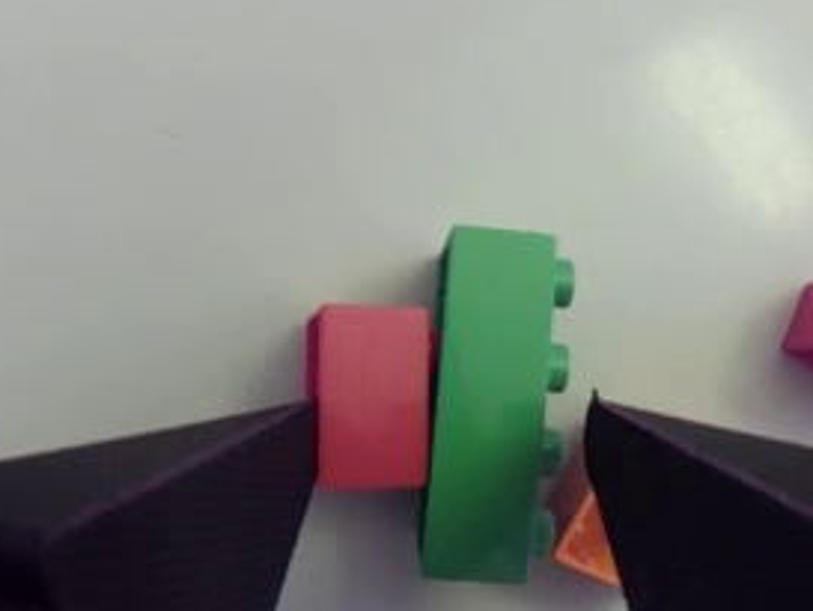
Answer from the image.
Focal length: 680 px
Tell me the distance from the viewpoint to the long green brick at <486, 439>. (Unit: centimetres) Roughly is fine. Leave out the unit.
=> 13
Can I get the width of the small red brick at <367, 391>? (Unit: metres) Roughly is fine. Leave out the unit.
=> 0.02
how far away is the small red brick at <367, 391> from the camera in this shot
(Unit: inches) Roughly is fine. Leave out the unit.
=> 5
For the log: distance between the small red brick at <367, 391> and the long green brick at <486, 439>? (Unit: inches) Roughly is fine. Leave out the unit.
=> 1
